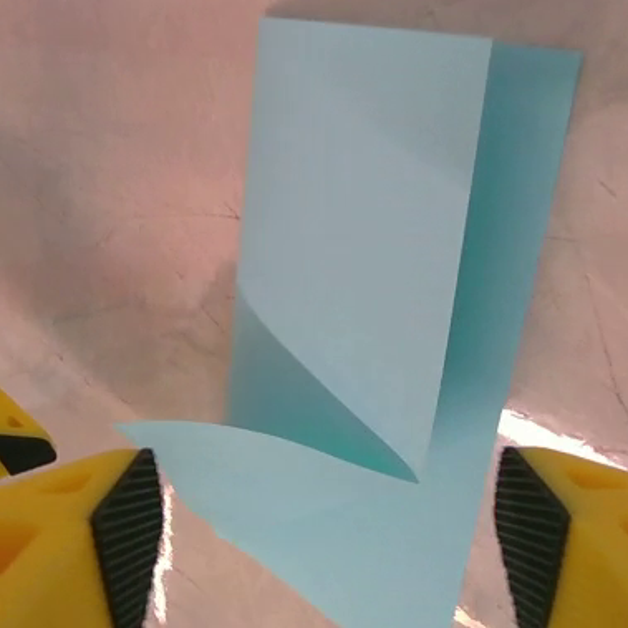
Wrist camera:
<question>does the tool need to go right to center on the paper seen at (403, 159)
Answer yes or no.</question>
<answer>yes</answer>
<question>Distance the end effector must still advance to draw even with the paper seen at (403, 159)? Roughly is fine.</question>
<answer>10 centimeters</answer>
